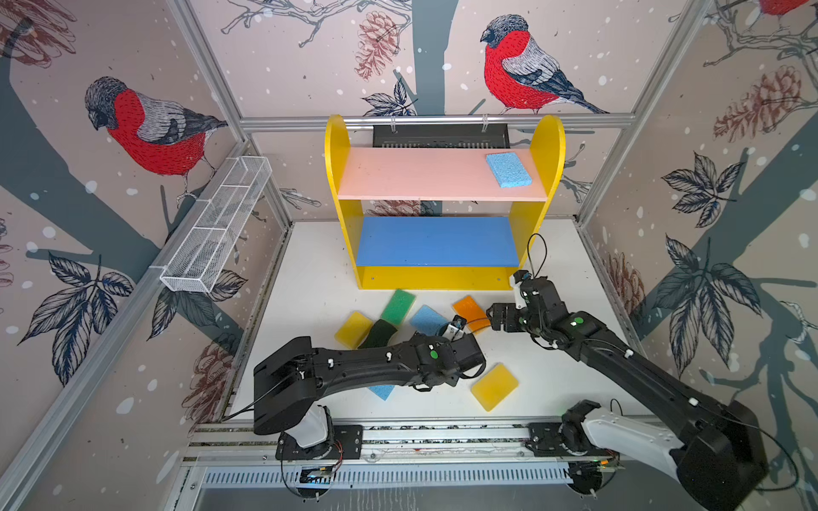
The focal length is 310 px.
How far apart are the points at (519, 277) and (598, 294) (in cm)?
45.8
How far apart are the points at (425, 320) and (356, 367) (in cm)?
49.4
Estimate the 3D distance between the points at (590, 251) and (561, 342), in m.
0.754
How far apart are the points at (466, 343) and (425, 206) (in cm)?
72.7
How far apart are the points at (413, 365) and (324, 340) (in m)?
0.477
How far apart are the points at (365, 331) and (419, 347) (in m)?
0.390
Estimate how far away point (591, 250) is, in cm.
119.8
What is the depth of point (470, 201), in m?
1.228
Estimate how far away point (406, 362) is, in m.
0.519
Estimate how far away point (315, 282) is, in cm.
103.8
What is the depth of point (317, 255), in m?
1.129
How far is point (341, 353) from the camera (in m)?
0.473
